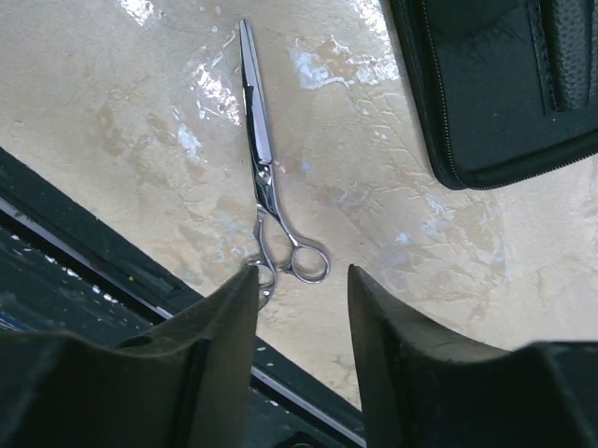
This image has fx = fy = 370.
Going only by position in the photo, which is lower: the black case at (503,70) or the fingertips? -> the fingertips
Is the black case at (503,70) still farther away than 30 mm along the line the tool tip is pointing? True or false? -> true
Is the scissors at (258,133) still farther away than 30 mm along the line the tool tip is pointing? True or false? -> true
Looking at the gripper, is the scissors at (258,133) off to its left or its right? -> left
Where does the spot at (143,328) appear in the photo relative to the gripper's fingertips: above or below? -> below
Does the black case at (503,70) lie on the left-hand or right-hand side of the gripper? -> right
